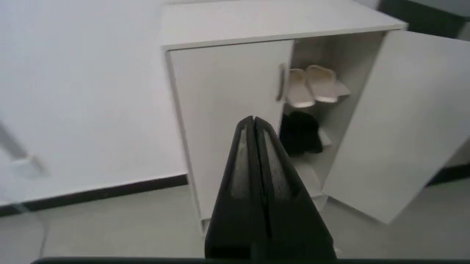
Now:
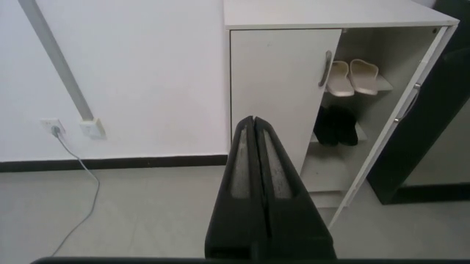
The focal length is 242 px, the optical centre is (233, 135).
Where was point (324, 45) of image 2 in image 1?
[276, 57]
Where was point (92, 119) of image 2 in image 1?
[25, 156]
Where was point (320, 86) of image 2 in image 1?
[278, 100]
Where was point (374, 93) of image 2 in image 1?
[335, 100]
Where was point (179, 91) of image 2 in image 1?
[127, 114]
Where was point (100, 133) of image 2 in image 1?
[38, 171]
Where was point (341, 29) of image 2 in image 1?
[293, 40]
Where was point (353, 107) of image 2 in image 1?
[315, 113]
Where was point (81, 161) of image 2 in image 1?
[21, 204]
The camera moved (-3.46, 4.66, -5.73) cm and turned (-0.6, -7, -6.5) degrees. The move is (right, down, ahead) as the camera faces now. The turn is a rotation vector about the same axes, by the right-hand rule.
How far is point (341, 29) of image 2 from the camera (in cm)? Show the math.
Same point in image 1: (293, 40)
Lens distortion: small
With the camera's turn undone = (293, 40) rotated by (0.6, 7, 6.5) degrees = (337, 42)
Shift in y = 42 - 29 = 13 px
Pixels from centre = 42 - 135 = -93 px
Depth = (focal length · move down - pixels from centre · move ahead) / shift = (242 · 4.66 - (-93) · (-5.73)) / 13 = (1127.72 - 532.89) / 13 = 594.83 / 13 = 45.8 cm
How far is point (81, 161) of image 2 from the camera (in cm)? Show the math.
Same point in image 1: (21, 204)
Lens distortion: small
With the camera's turn undone = (21, 204) rotated by (0.6, 7, 6.5) degrees = (63, 175)
Shift in x = 63 - 81 = -18 px
Pixels from centre = 63 - 233 = -170 px
Depth = (focal length · move right - pixels from centre · move ahead) / shift = (242 · (-3.46) - (-170) · (-5.73)) / (-18) = (-837.32 - 974.1) / (-18) = -1811.42 / (-18) = 100.6 cm
